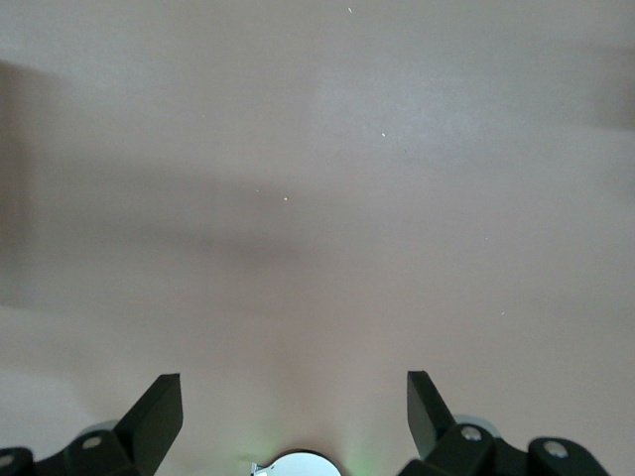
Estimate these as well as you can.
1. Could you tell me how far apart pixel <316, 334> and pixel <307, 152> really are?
About 11.7 in, straight-line.
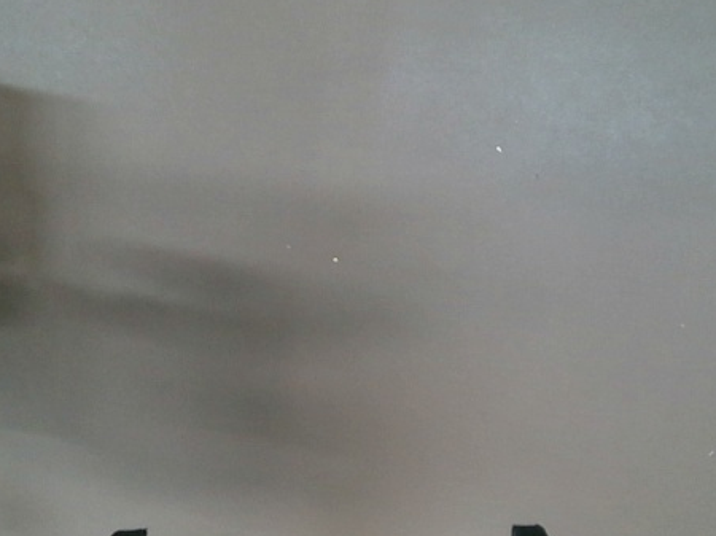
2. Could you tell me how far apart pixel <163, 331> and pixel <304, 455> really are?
About 7.4 in, straight-line.
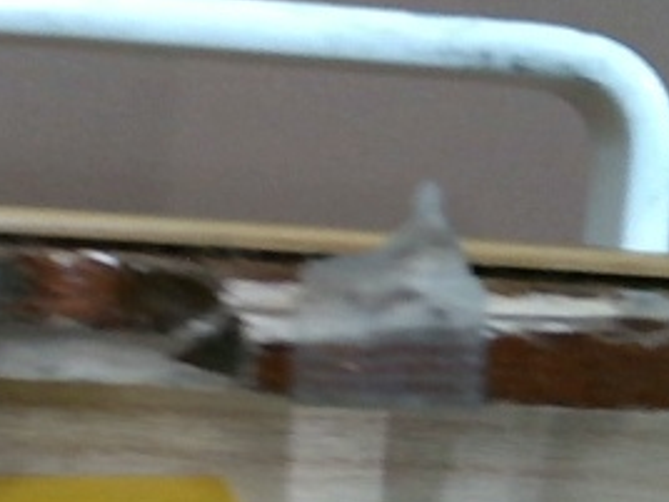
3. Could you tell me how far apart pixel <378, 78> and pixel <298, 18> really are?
About 6.1 in, straight-line.
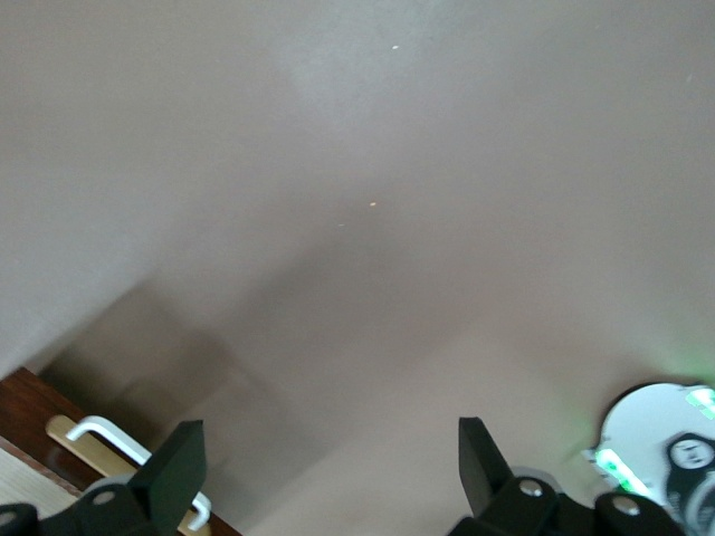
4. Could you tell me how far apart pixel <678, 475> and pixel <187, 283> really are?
About 25.1 in, straight-line.
